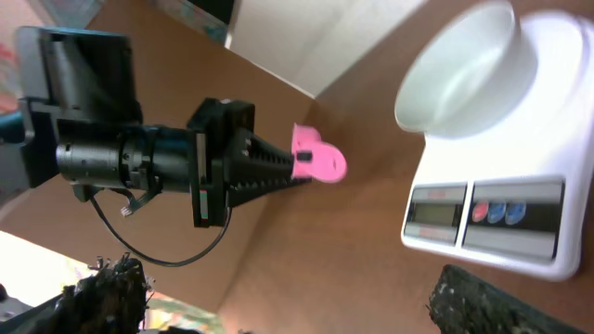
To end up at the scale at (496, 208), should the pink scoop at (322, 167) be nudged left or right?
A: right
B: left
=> A
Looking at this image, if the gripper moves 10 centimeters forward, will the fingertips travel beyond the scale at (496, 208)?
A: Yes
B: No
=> B
